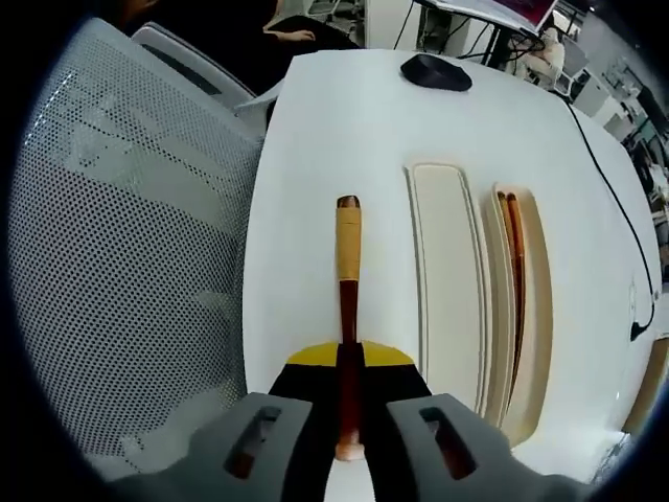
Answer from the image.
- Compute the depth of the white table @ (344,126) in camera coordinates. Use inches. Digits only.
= 8.0
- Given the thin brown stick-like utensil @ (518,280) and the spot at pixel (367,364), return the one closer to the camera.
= spot at pixel (367,364)
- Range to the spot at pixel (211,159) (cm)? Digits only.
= 15.4
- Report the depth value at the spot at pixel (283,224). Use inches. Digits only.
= 6.9
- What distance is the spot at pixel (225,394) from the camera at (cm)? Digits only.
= 14.5
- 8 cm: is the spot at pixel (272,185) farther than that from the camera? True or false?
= True.
